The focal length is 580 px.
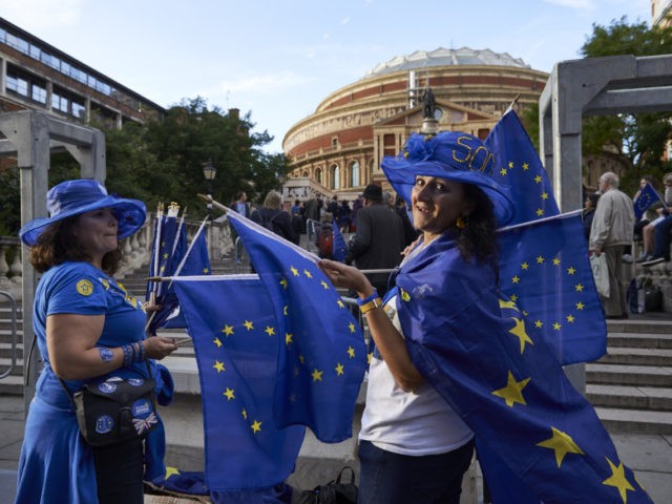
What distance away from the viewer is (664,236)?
359 inches

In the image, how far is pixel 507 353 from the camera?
1921 millimetres

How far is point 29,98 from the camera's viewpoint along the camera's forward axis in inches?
2165

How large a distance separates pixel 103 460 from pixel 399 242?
16.9ft

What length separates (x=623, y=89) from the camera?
152 inches

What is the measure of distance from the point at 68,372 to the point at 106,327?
8.9 inches

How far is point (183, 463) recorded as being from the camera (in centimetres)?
406

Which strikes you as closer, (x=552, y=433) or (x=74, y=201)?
(x=552, y=433)

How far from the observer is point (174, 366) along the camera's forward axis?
14.4ft

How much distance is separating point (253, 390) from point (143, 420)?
0.45 metres

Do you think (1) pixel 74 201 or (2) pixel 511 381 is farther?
(1) pixel 74 201

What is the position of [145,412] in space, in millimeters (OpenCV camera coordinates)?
(-776, 652, 2342)

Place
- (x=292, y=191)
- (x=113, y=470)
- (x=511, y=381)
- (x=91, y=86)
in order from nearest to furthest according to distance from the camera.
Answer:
(x=511, y=381), (x=113, y=470), (x=292, y=191), (x=91, y=86)

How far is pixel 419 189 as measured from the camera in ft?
6.90

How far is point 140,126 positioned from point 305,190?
18.6m

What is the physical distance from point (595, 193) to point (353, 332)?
317 inches

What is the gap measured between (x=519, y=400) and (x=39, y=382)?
187cm

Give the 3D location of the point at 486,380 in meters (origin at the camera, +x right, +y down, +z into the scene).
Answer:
(0.50, 0.42, 1.90)

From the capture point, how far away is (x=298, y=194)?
52.1m

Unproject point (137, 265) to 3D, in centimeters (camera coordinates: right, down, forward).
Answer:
(-490, 32, 1415)

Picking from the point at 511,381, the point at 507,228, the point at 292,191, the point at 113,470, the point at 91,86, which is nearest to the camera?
the point at 511,381

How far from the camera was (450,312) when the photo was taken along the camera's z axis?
1830 mm
